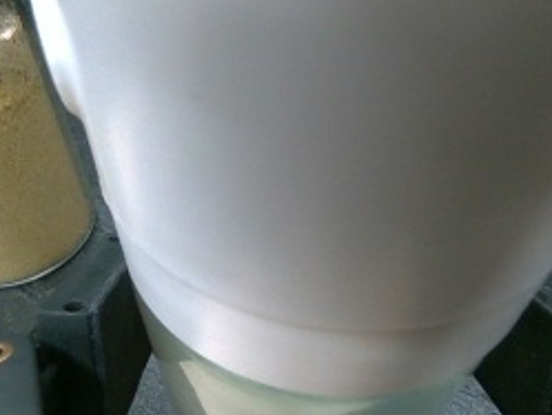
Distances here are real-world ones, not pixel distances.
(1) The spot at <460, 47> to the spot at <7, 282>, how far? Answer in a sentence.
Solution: From the spot at <460, 47> to the spot at <7, 282> it is 18.1 cm.
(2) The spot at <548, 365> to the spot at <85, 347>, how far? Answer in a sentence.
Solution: From the spot at <548, 365> to the spot at <85, 347> it is 7.0 cm.
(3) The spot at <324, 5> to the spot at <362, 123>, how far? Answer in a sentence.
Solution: From the spot at <324, 5> to the spot at <362, 123> it is 1.0 cm.
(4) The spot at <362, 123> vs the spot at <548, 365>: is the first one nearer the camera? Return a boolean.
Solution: true
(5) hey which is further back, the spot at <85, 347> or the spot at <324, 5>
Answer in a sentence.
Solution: Between the spot at <85, 347> and the spot at <324, 5>, the more distant from the lens is the spot at <85, 347>.
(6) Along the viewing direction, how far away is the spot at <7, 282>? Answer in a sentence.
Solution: Looking through the camera, the spot at <7, 282> is about 17.2 cm away.
